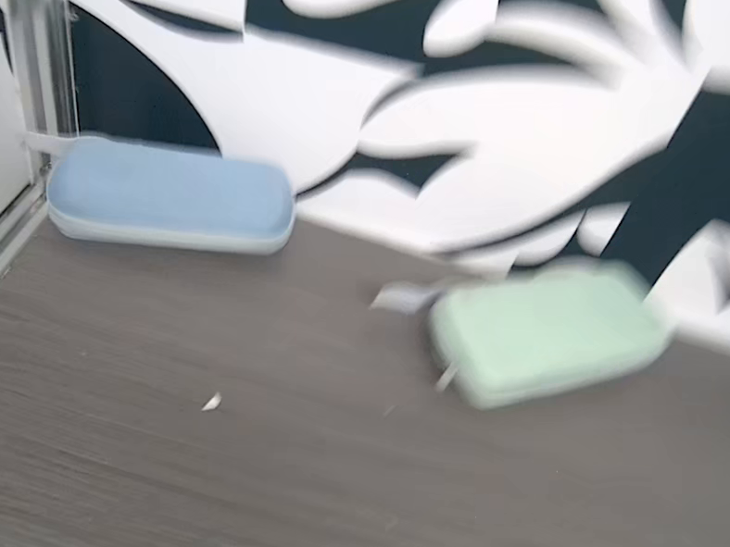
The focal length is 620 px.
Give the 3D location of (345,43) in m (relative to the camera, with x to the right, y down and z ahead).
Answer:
(-0.018, -0.157, 0.462)

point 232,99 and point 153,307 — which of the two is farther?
point 232,99

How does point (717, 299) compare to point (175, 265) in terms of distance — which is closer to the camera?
point (175, 265)

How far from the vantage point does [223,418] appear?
366 millimetres

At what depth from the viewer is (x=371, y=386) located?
414 millimetres

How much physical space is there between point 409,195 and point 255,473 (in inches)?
10.42

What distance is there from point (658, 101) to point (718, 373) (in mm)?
216

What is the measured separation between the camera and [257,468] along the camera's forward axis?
0.349 meters

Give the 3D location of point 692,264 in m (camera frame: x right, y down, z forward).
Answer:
(0.267, -0.006, 0.548)

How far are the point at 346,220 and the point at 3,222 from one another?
0.273 m

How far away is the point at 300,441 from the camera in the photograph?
1.210ft

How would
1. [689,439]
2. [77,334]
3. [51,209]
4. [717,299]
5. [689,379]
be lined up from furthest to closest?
[717,299], [689,379], [689,439], [51,209], [77,334]

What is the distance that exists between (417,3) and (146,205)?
0.761 ft

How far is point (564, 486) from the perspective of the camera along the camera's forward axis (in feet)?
1.308

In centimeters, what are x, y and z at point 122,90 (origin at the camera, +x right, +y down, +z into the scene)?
(-19.9, -13.9, 49.3)

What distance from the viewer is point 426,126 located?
0.494 metres

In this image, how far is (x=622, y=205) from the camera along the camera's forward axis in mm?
520

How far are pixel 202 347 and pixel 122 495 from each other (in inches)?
4.24

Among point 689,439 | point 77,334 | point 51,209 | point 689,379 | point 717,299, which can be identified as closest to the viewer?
point 77,334

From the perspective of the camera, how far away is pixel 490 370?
16.28 inches

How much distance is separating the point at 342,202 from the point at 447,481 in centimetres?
24.6

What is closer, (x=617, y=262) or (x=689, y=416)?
(x=689, y=416)

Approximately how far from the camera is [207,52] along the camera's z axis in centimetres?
47.1
